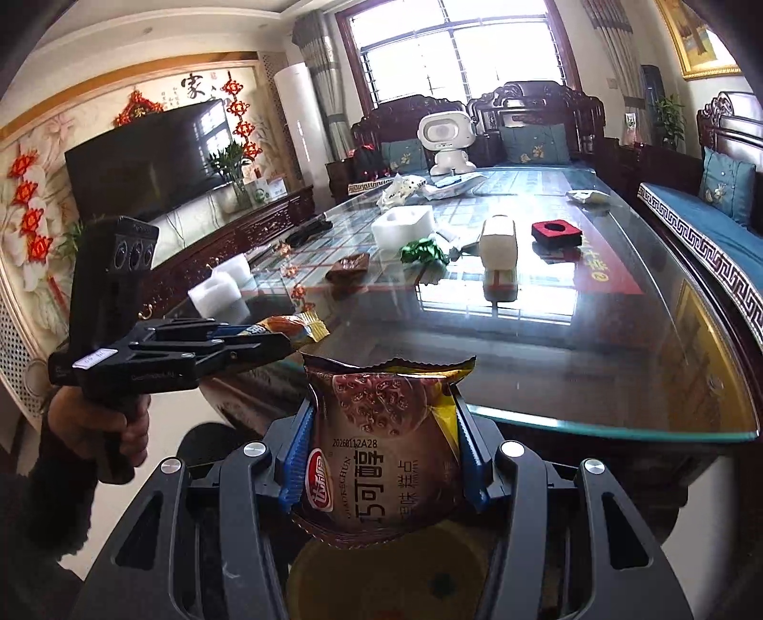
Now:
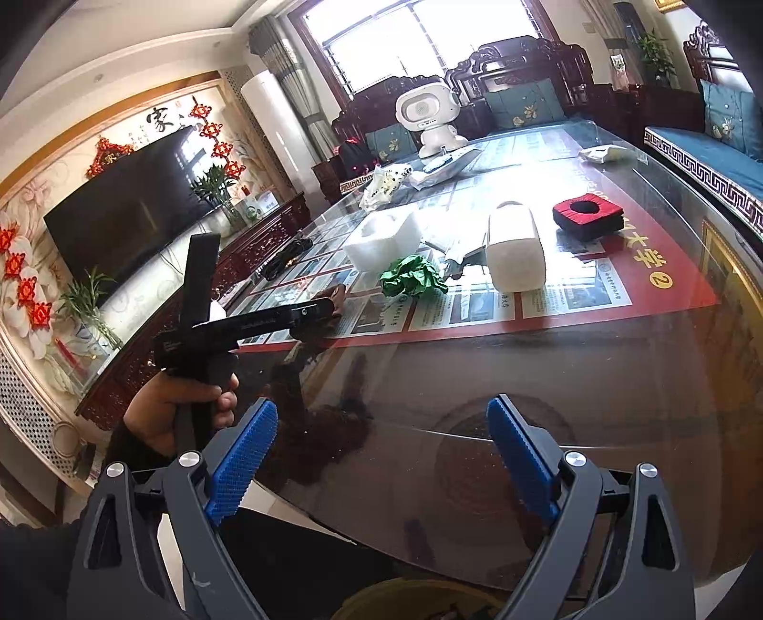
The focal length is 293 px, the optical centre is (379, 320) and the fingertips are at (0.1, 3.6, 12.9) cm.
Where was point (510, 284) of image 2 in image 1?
[492, 263]
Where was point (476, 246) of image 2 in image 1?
[471, 241]
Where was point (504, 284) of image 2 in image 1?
[488, 262]
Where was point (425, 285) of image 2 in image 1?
[435, 256]
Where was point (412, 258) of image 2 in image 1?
[426, 239]
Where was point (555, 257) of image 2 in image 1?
[527, 257]
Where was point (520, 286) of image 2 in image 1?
[498, 265]
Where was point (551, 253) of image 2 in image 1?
[524, 252]
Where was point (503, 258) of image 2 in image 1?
[489, 246]
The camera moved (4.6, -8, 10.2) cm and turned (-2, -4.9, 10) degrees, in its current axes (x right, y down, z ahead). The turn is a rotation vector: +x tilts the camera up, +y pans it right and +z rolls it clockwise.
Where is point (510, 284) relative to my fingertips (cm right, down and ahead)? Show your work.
Same point in image 1: (492, 263)
Lens distortion: too large to triangulate
Depth ≈ 23.5 cm
Right of the camera ≈ 11.4 cm
Down from the camera ≈ -3.1 cm
Offset = (right, down, depth) - fingertips = (11.4, -3.1, 23.5) - (0.1, 3.6, 12.9) = (11.3, -6.7, 10.6) cm
Between the fingers? no
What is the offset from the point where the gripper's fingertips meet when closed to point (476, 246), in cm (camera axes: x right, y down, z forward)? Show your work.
Same point in image 1: (471, 241)
Lens distortion: too large to triangulate
Depth ≈ 31.0 cm
Right of the camera ≈ 10.8 cm
Down from the camera ≈ -8.3 cm
Offset = (right, down, depth) - fingertips = (10.8, -8.3, 31.0) - (0.1, 3.6, 12.9) = (10.7, -11.9, 18.1) cm
Between the fingers? no
